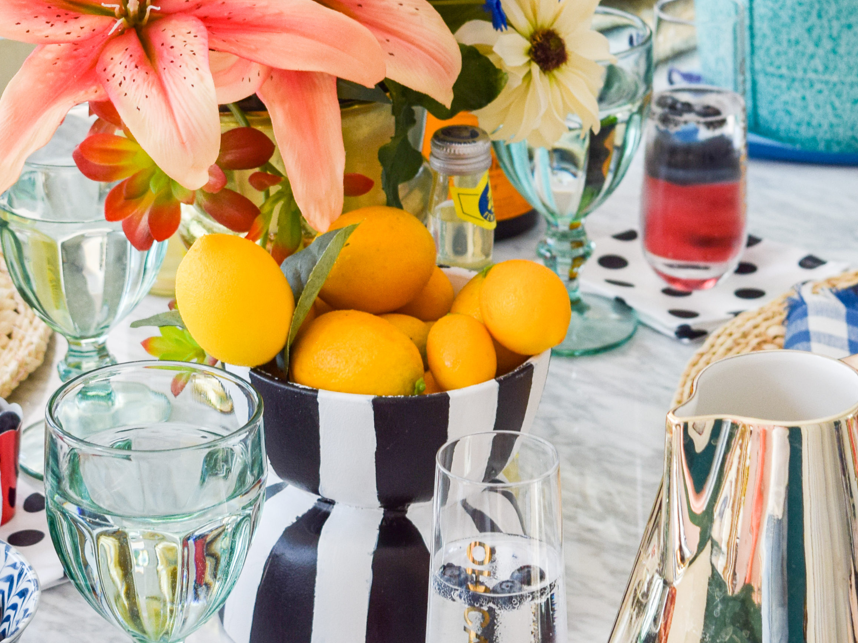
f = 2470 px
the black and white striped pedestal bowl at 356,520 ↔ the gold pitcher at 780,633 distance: 22 cm
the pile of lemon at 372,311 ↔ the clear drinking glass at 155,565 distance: 16 cm
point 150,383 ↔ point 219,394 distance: 3 cm
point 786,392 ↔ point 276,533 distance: 24 cm
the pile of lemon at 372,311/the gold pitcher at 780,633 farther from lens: the pile of lemon
